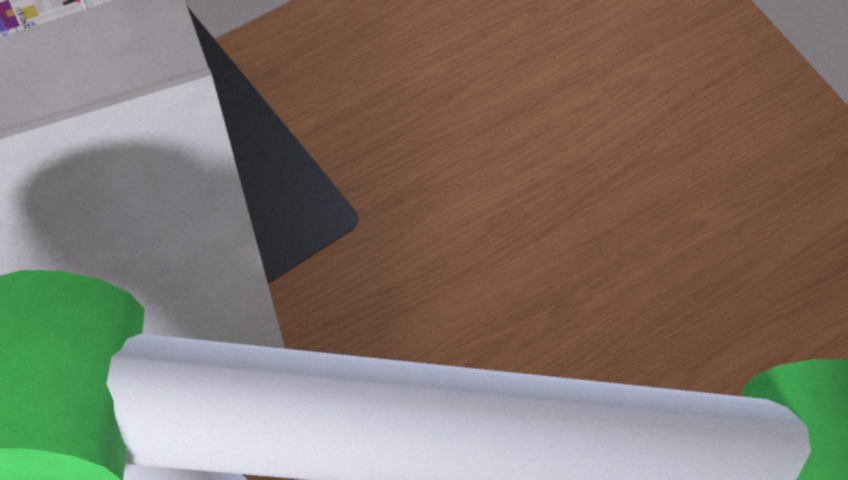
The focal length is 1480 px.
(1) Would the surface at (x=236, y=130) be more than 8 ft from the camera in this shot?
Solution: nope
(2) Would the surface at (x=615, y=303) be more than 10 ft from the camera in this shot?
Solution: nope
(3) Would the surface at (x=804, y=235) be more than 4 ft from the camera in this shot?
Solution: yep
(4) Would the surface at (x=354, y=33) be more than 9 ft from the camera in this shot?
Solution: nope
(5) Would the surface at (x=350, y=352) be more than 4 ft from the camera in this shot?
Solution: yep
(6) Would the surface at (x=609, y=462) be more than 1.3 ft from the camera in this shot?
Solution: yep
